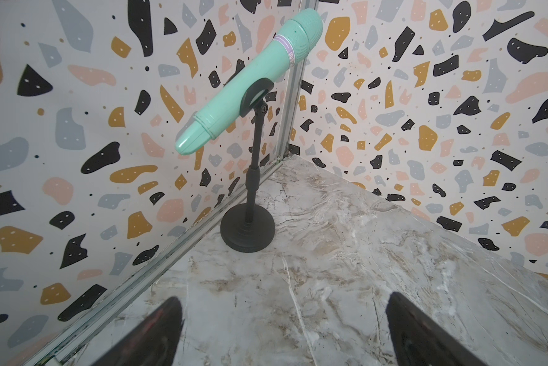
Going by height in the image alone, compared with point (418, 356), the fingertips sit higher.
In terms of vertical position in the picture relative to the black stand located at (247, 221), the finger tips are further down.
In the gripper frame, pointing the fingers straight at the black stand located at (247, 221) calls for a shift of 7.5 centimeters to the left and 16.4 centimeters down.
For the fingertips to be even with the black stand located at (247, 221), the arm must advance 28.8 centimeters.
